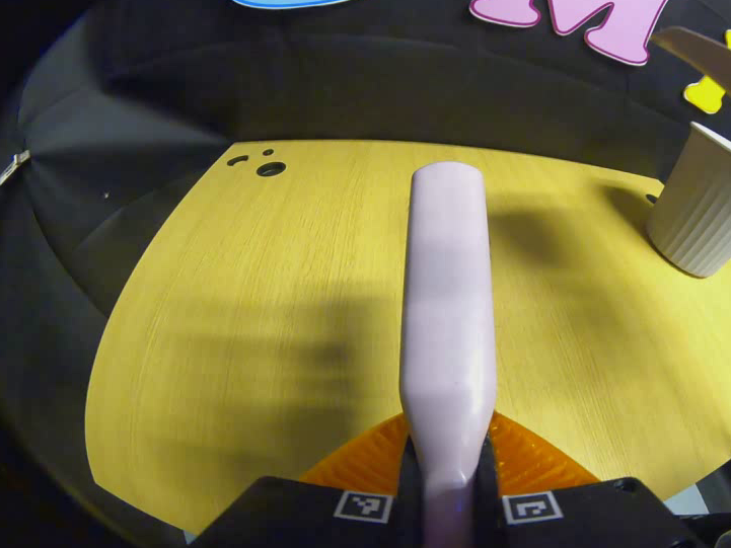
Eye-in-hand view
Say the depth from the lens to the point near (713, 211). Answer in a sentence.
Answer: In this image, the depth of the point near (713, 211) is roughly 0.243m.
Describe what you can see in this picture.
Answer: A long, pale pinkish handle-like object is held up in front of orange gripper fingers over a yellow wood-grain table, with a white ribbed cup-like container on the right and a black backdrop with colourful letters behind.
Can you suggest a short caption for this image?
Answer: A gripper holds a pale, rounded handle above a yellow wooden tabletop.
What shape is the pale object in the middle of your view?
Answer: Long with a rounded end
